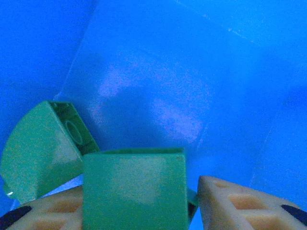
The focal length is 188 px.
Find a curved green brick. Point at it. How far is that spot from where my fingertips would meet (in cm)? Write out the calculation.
Where the fingertips would meet: at (156, 185), depth ≈ 9.3 cm
Curved green brick: at (40, 153), depth ≈ 8.1 cm
Forward = object depth − fingertip depth = 8.1 − 9.3 = -1.2 cm
Right of the fingertips ≈ -5.0 cm
Down from the fingertips ≈ -1.9 cm
Total distance = √(forward² + right² + down²) = √((-1.2)² + (-5.0)² + (-1.9)²) = 5.5 cm
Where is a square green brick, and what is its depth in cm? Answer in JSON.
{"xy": [134, 189], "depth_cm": 5.4}
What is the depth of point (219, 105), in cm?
11.2
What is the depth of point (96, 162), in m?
0.056
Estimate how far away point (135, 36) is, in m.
0.104
